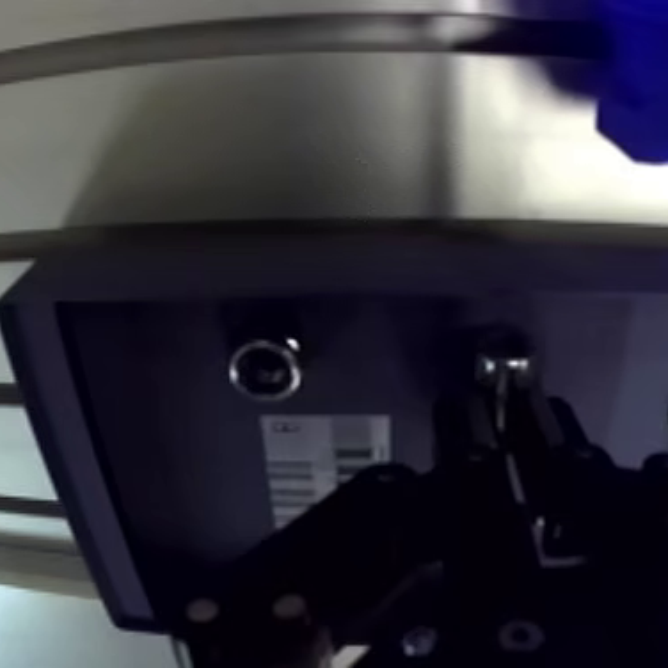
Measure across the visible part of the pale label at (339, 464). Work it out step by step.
True span ≈ 3.6 cm
Endpoints: (265, 472), (387, 459)
Span in the image = √((387 − 265)² + (472 − 459)²) = 123 px
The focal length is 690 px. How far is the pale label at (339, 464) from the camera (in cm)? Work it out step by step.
Distance from the camera = focal length × true span ÷ span in the image = 690 × 3.6 ÷ 123 = 20.2 cm
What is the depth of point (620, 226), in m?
0.165
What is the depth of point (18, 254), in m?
0.173
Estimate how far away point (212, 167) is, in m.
0.159
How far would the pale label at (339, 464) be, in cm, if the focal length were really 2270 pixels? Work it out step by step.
Distance from the camera = focal length × true span ÷ span in the image = 2270 × 3.6 ÷ 123 = 66.4 cm
